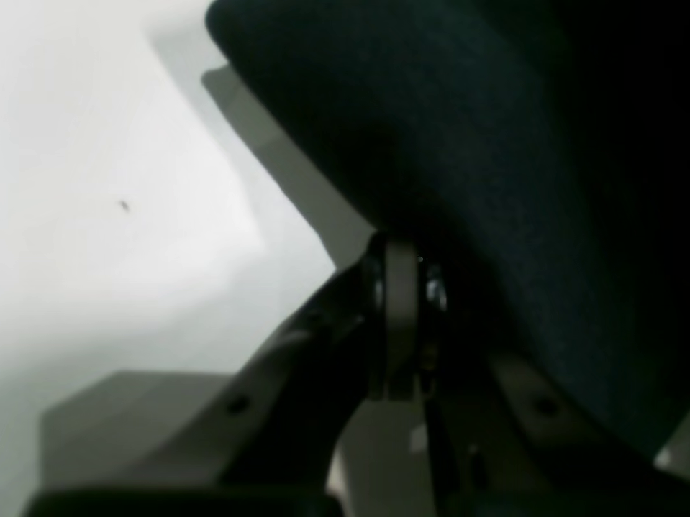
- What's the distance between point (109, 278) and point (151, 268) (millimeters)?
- The straight-line distance between point (109, 278) and point (151, 268) is 11 millimeters.
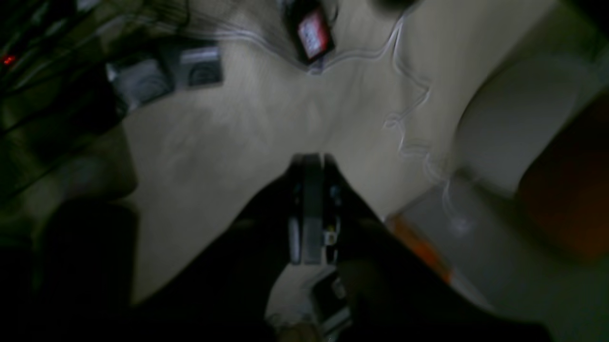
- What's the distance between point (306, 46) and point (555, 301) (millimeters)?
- The straight-line distance between point (306, 46) and point (555, 301) is 1722 millimeters.
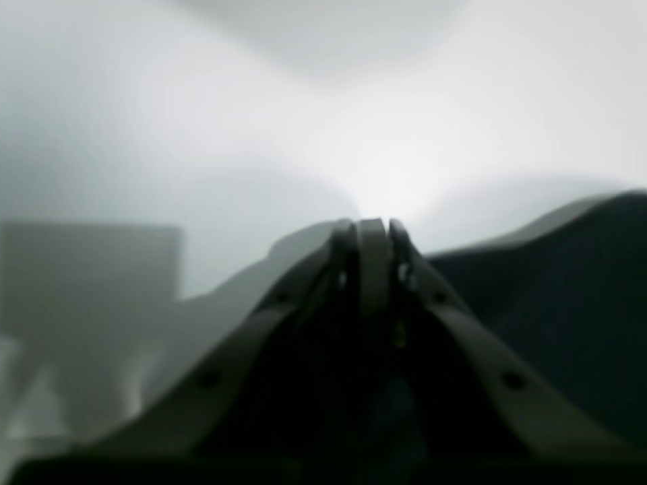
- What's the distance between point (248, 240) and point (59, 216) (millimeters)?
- The straight-line distance between point (248, 240) and point (59, 216) is 55 millimeters.
